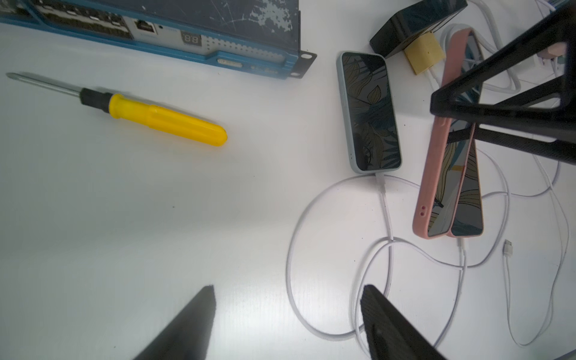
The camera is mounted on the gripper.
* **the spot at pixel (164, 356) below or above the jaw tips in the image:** below
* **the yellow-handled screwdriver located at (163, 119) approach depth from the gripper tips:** 12 centimeters
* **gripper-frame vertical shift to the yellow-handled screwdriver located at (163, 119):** up 5 centimeters
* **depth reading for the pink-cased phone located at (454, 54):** 14 centimeters
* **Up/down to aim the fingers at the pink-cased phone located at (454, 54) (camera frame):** up
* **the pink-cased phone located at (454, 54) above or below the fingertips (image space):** above
